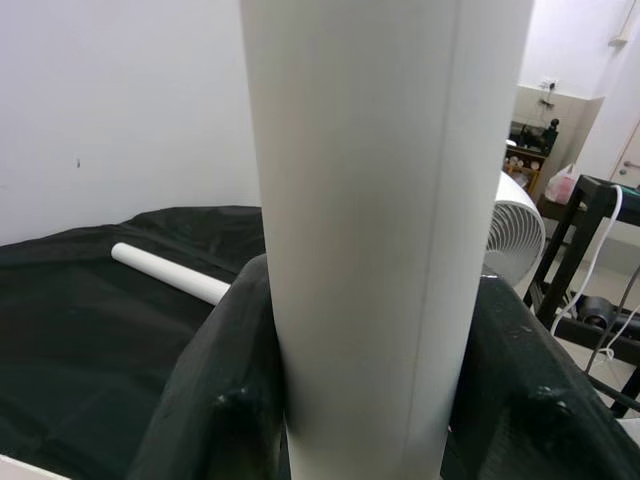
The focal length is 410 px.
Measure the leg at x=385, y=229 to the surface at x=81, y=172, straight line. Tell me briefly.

About 58.1 centimetres apart.

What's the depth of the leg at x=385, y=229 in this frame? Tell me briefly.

5.3 centimetres, roughly.

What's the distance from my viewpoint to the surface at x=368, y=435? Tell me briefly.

Roughly 6.6 centimetres from the viewpoint.

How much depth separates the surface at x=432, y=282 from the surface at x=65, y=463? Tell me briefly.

Just about 25.8 centimetres.

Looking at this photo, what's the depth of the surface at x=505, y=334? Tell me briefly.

Looks like 6.0 centimetres.

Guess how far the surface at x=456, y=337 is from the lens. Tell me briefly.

6.1 centimetres.

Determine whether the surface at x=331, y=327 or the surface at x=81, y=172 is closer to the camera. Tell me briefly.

The closer one is the surface at x=331, y=327.

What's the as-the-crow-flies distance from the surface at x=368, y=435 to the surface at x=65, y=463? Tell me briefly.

My estimate is 35.2 centimetres.

